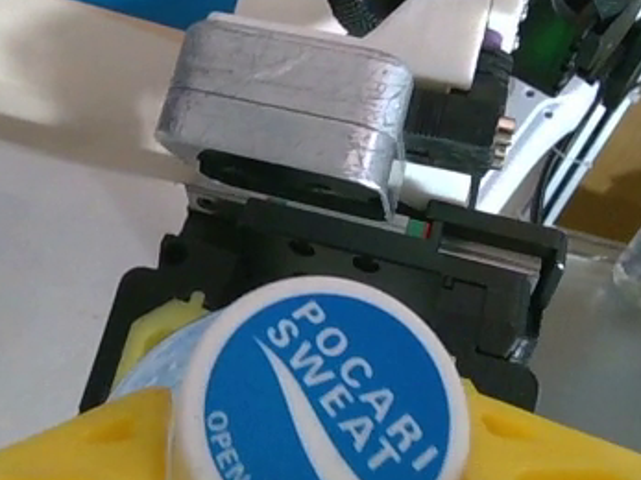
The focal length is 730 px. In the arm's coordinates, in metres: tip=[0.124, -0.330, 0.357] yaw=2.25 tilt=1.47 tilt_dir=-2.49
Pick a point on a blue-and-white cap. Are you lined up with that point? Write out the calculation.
Blue-and-white cap: at (318, 408)
Spot straight below the gripper: (306, 433)
Gap right in the image ≈ -0.006 m
Gap up in the image ≈ -0.015 m (measured parallel to the ground, though from here the point appears above the landing spot)
Image right, in the arm's axes = (cos(yaw), sin(yaw)) = (cos(2.25), sin(2.25)) = (-0.628, 0.778)
Image up, in the arm's axes = (-sin(yaw), cos(yaw)) = (-0.778, -0.628)
Move = gap right × image right + gap up × image up = -0.006 × (-0.628, 0.778) + (-0.015) × (-0.778, -0.628) = (0.015, 0.005) m
Goal = tip + move = (0.124, -0.330) + (0.015, 0.005) = (0.139, -0.325) m
Length of the move = √(0.015² + 0.005²) = 0.016 m
Lined up (within 0.02 m)? 0.016 < 0.02, so yes
